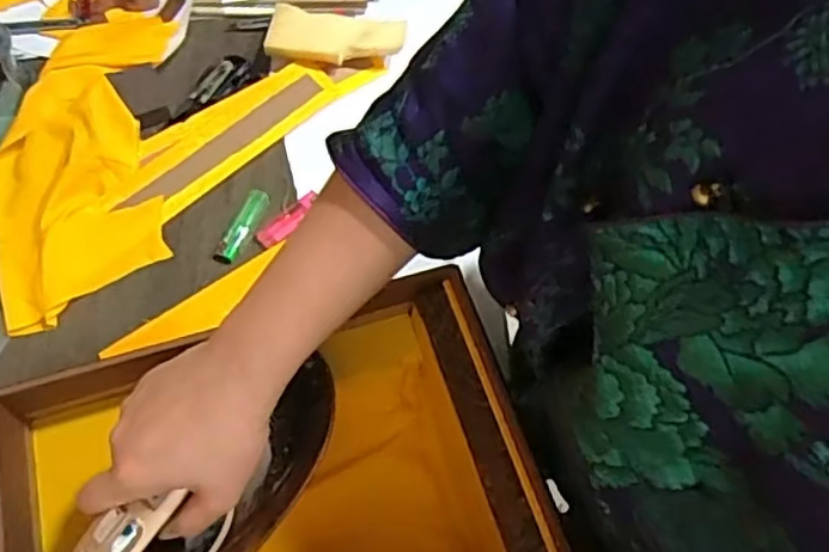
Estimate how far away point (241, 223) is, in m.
0.753
